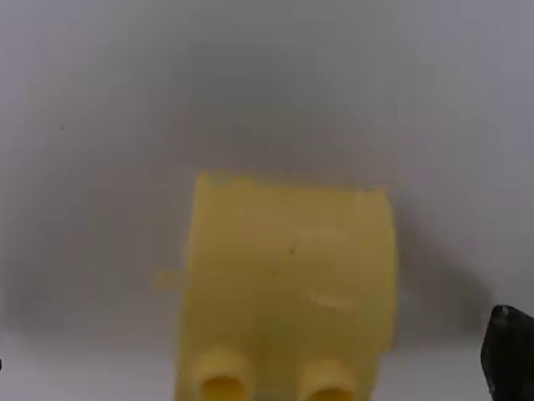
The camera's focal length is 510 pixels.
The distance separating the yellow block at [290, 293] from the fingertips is 1.0 inches.
